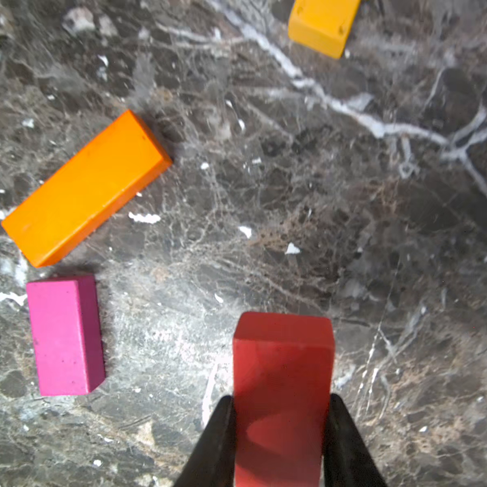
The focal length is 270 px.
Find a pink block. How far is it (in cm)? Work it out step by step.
Position in the image: (64, 335)
Endpoints: (59, 277), (74, 395)
Size in pixels = sqrt((74 - 59)^2 + (395 - 277)^2) = 119 px
Real size ≈ 6.2 cm
Distance from the camera = focal length * real size / size in pixels = 270 * 6.2 / 119 = 14.1 cm
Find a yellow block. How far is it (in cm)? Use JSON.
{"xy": [324, 25], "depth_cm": 13.2}
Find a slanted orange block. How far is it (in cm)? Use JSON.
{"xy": [85, 187], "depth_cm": 14.2}
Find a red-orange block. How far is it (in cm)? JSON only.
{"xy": [283, 370], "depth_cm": 7.8}
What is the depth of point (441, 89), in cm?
14.8
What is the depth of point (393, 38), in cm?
14.6
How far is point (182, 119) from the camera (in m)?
0.151
